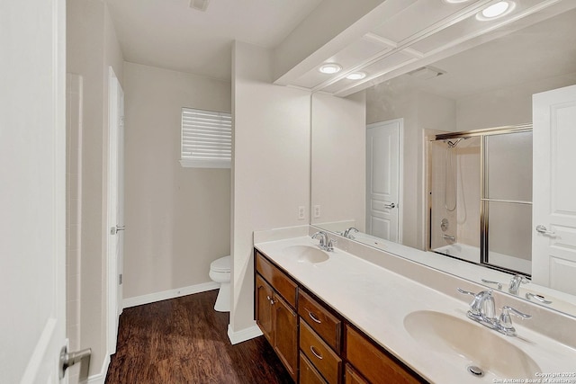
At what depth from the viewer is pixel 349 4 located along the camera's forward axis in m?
1.39

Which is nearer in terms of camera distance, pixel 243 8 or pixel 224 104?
pixel 243 8

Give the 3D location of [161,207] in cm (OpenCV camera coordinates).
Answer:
(-137, 17, 284)

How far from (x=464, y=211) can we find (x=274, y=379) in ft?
5.24

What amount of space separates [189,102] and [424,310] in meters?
2.88

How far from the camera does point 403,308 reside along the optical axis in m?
1.17

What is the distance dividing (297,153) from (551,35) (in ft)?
5.51

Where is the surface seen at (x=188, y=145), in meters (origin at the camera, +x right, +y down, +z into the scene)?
(-1.12, -0.52, 2.94)

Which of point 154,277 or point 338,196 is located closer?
point 338,196

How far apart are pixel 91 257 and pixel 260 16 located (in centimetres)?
199

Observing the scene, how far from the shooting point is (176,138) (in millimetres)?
2879

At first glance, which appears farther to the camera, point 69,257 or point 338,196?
point 338,196

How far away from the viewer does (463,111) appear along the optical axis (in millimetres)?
1241

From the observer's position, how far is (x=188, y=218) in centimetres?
298

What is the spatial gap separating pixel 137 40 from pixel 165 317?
2.51 metres

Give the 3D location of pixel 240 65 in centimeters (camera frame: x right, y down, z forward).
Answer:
(-39, -105, 217)

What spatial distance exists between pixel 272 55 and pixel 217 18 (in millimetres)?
564

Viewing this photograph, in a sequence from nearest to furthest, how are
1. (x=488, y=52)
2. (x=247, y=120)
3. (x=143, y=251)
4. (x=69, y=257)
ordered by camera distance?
(x=488, y=52) → (x=69, y=257) → (x=247, y=120) → (x=143, y=251)

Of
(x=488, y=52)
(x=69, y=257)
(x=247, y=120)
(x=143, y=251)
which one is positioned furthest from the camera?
(x=143, y=251)

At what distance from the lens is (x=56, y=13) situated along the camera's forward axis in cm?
61

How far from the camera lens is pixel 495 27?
117 cm

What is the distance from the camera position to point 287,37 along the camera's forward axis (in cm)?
207

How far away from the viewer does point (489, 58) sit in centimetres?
120
